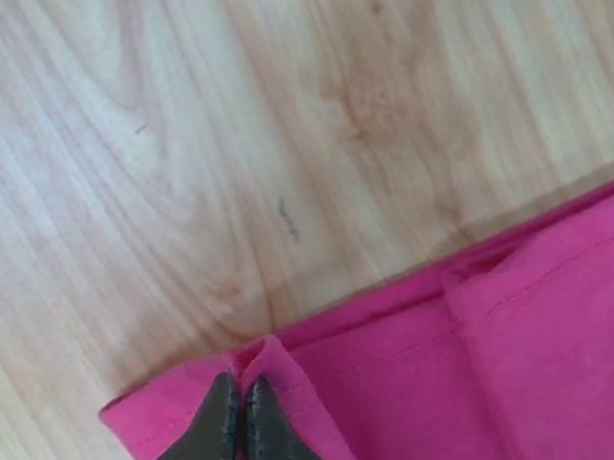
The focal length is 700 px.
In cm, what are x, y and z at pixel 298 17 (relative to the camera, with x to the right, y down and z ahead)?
(-0.3, -5.6, 19.1)

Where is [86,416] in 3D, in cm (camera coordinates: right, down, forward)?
(-6.6, 5.6, 20.1)

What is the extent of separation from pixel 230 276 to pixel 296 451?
10.3cm

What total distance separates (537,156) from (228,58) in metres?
0.090

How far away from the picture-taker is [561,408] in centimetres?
20.8

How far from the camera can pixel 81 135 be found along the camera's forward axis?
18.9 cm

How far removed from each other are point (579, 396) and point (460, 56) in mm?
104

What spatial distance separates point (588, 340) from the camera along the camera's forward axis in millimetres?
208

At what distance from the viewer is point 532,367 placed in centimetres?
20.5

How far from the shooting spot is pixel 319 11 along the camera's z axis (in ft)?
0.630

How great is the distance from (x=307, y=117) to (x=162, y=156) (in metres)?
0.041

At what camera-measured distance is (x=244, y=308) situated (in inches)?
7.92

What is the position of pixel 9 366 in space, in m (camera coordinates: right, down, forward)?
(-0.087, 0.040, 0.196)

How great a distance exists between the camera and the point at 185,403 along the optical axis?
19.6 cm

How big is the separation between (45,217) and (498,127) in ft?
0.421

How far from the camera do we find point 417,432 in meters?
0.207

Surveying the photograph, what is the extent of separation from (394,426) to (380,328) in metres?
0.030

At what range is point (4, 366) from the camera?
19.6 centimetres
